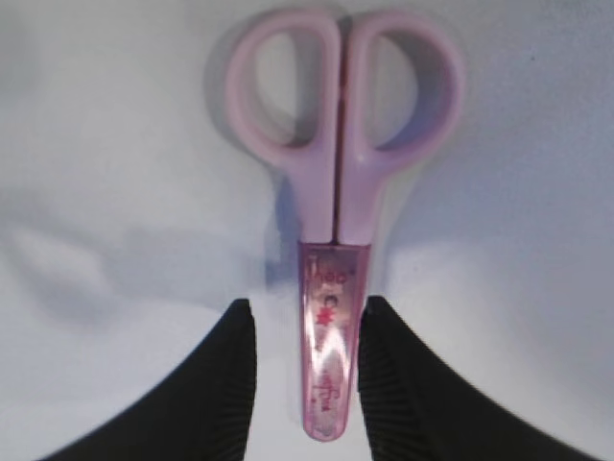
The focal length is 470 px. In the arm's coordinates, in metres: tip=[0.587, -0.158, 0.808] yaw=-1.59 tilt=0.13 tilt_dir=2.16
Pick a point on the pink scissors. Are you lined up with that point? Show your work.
Pink scissors: at (336, 183)
Where the gripper would land: (305, 299)
Gap right in the image ≈ 0.006 m
Gap up in the image ≈ 0.031 m
Image right, in the arm's axes = (cos(yaw), sin(yaw)) = (cos(-1.59), sin(-1.59)) = (-0.019, -1.000)
Image up, in the arm's axes = (-sin(yaw), cos(yaw)) = (1.000, -0.019)
Move = gap right × image right + gap up × image up = 0.006 × (-0.019, -1.000) + 0.031 × (1.000, -0.019) = (0.031, -0.007) m
Target = tip + move = (0.587, -0.158) + (0.031, -0.007) = (0.618, -0.165) m
Distance to move = √(0.031² + (-0.007)²) = 0.032 m
Lined up (within 0.02 m)? 0.032 ≥ 0.02, so no
